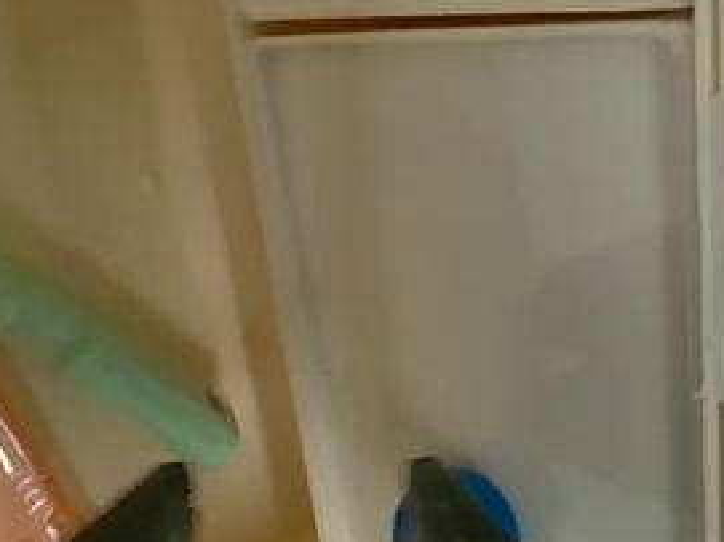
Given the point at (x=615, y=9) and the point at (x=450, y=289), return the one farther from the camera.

Between the point at (x=615, y=9) and the point at (x=450, y=289), the greater distance from the camera belongs to the point at (x=450, y=289).

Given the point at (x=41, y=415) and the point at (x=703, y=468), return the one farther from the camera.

Between the point at (x=41, y=415) and the point at (x=703, y=468), the greater distance from the camera belongs to the point at (x=41, y=415).

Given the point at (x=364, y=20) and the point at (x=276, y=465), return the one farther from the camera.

Between the point at (x=364, y=20) and the point at (x=276, y=465), the greater distance from the camera belongs to the point at (x=276, y=465).

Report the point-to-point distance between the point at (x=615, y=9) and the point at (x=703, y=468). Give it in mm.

The segment joining the point at (x=615, y=9) and the point at (x=703, y=468) has a length of 53 millimetres.

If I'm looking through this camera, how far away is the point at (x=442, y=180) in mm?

In this image, the depth of the point at (x=442, y=180) is roughly 142 millimetres.

